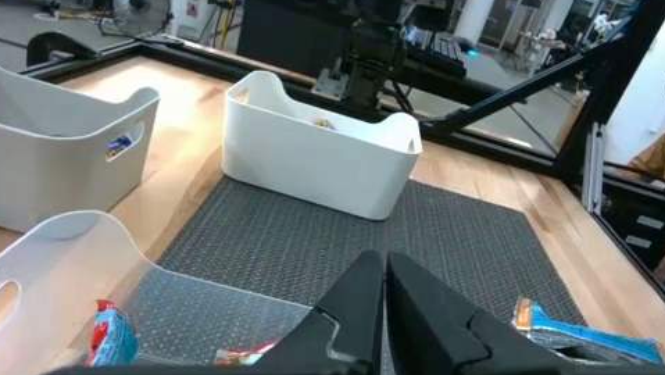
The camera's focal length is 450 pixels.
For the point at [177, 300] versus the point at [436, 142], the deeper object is the point at [436, 142].
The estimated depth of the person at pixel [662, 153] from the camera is 145 cm.
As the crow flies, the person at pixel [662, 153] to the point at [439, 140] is 114 cm.
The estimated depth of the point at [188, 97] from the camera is 64 cm.
